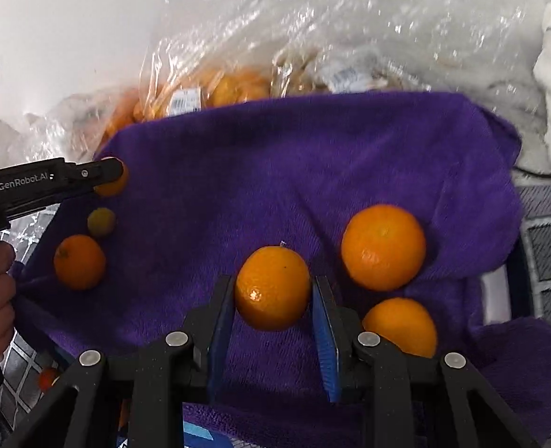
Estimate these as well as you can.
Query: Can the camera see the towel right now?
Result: Yes.
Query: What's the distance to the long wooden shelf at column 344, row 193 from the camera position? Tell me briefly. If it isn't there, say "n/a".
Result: n/a
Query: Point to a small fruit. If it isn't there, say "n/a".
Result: column 101, row 222
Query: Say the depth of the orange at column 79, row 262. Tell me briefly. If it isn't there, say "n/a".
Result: Looks like 16.8 cm.
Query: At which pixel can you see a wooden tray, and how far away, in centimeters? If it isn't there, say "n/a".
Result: n/a
